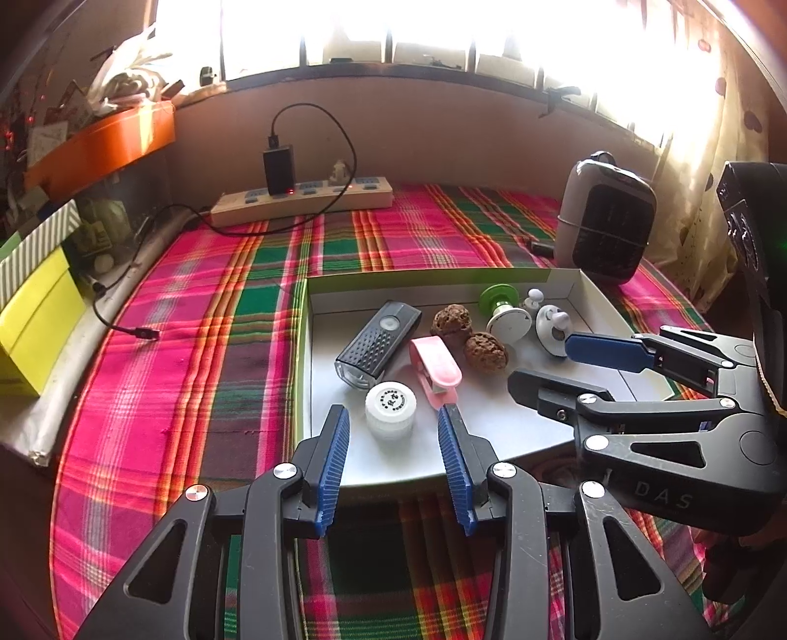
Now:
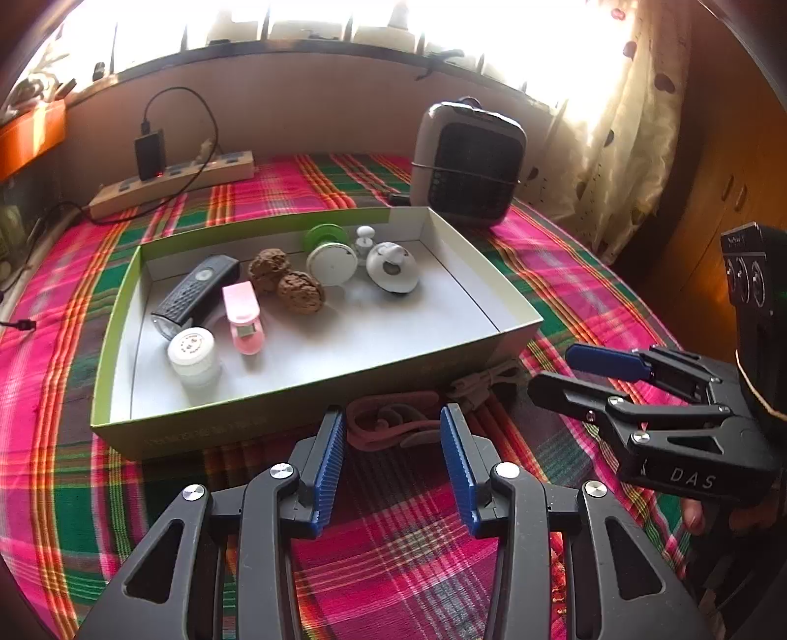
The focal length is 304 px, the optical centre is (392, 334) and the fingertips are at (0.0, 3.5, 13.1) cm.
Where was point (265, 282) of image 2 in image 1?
[453, 339]
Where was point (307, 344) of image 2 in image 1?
[492, 403]
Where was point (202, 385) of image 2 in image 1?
[395, 438]
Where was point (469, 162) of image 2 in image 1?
[609, 223]
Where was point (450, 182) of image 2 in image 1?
[592, 241]
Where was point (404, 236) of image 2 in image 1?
[556, 294]
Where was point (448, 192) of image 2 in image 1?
[589, 250]
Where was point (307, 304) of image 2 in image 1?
[495, 367]
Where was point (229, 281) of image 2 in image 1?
[414, 332]
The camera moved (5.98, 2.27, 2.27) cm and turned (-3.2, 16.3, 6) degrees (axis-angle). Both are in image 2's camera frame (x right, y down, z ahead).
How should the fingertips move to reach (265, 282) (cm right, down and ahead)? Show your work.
Same point in image 1: (453, 339)
Lens distortion: too large to triangulate
Depth ≈ 17.0 cm
Right of the camera ≈ -7.6 cm
Down from the camera ≈ -3.1 cm
Offset = (right, down, depth) - fingertips = (-7.6, -3.1, 17.0) - (0.0, 3.5, 13.1) = (-7.6, -6.6, 3.9) cm
Between the fingers? no
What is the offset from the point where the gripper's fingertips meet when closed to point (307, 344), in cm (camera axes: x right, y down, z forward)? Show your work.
Same point in image 1: (492, 403)
Lens distortion: too large to triangulate
Depth ≈ 16.6 cm
Right of the camera ≈ -4.8 cm
Down from the camera ≈ 0.6 cm
Offset = (right, down, depth) - fingertips = (-4.8, 0.6, 16.6) - (0.0, 3.5, 13.1) = (-4.8, -2.9, 3.5) cm
Between the fingers? no
